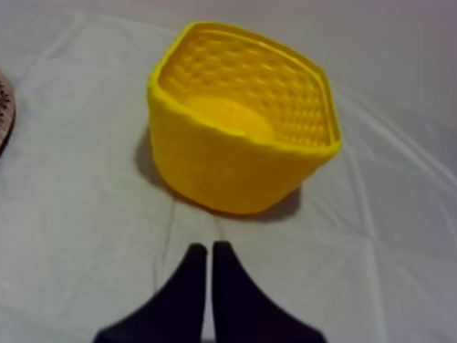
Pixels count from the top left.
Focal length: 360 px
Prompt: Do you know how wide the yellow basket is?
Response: ~15.8 centimetres

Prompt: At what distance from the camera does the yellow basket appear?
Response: ~26.7 centimetres

